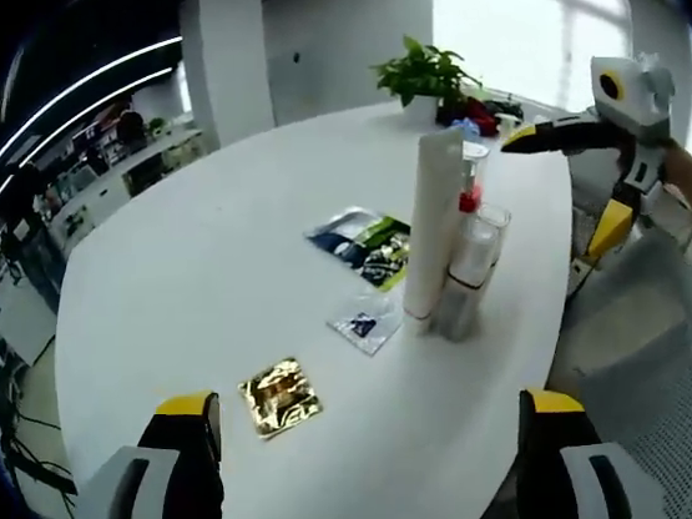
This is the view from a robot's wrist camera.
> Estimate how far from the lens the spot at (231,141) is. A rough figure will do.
about 234 centimeters
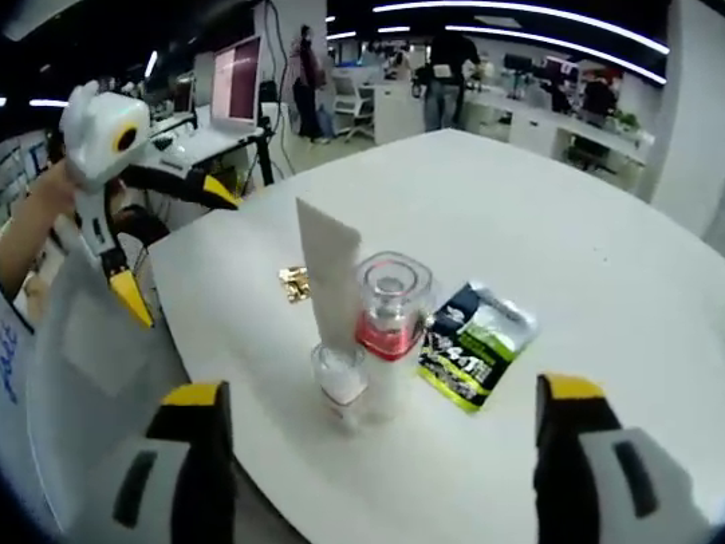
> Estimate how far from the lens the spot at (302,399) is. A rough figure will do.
about 26 centimeters
